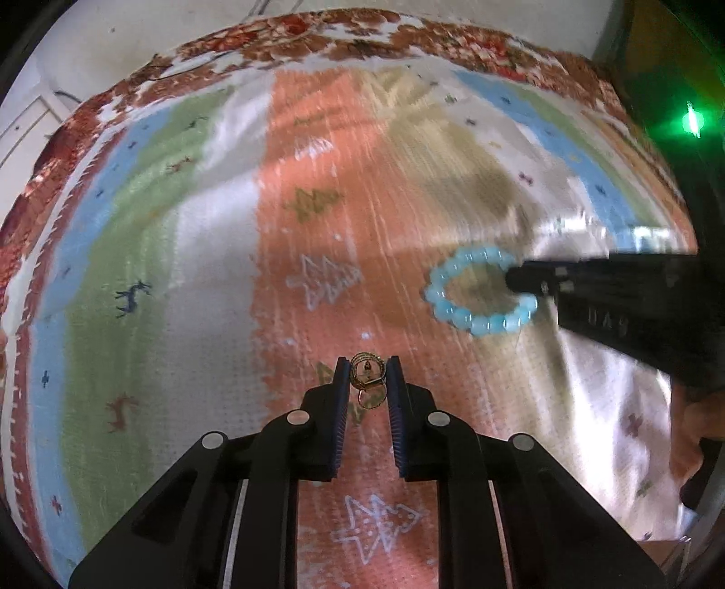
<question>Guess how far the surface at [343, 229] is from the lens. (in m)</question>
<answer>0.178</answer>
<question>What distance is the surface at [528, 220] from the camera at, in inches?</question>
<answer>7.4</answer>
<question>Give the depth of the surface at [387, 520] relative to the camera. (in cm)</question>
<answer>10.2</answer>
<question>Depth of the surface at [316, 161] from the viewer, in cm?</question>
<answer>21.2</answer>
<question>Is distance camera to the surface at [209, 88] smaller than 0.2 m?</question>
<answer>no</answer>
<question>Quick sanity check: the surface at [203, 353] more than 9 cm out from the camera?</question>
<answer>yes</answer>
